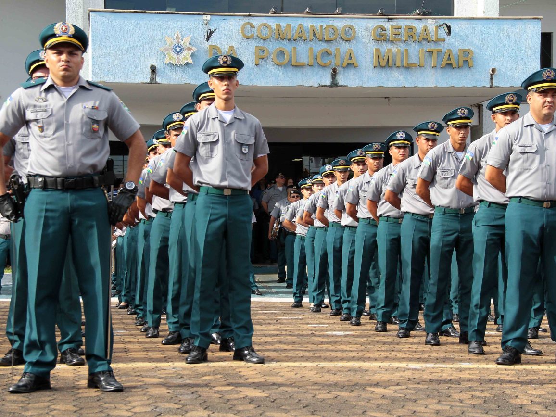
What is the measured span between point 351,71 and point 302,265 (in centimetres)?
558

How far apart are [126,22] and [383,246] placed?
32.9 ft

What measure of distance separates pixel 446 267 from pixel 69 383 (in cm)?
442

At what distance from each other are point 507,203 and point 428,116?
46.6 feet

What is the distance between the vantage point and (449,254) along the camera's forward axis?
8.46 meters

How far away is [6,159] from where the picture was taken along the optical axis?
664 cm

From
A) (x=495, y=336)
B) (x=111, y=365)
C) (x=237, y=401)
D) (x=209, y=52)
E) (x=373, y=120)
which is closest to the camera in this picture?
(x=237, y=401)

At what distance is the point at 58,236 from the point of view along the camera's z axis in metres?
5.21

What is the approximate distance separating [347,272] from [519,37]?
9.78 m

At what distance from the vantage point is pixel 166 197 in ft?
27.7

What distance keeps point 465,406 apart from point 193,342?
260 centimetres

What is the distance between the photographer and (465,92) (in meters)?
19.6

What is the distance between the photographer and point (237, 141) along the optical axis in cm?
672

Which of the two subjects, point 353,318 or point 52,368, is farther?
point 353,318

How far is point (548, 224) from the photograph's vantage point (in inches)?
264

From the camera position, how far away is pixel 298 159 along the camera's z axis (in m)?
22.9

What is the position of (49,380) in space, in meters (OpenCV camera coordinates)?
(-1.47, 1.11, 5.24)

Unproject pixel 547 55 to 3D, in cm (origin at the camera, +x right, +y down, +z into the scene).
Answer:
(758, -431, 2307)

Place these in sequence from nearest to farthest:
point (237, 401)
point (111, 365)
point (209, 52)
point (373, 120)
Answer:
point (237, 401) < point (111, 365) < point (209, 52) < point (373, 120)

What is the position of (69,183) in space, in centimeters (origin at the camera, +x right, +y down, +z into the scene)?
(-133, -16, 518)

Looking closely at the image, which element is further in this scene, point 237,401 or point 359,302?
point 359,302

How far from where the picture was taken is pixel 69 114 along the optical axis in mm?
5236

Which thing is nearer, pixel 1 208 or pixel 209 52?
pixel 1 208
